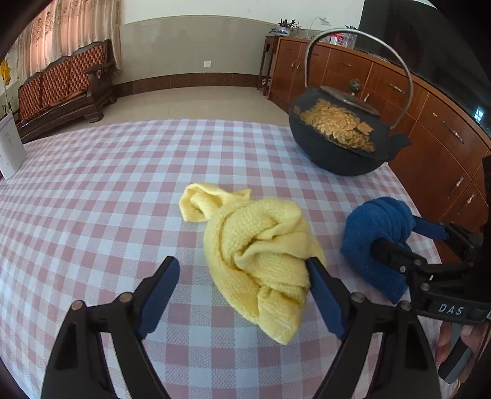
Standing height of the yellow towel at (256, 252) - 5.4 centimetres
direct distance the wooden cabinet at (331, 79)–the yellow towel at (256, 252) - 136.5 centimetres
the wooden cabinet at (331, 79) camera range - 92.4 centimetres
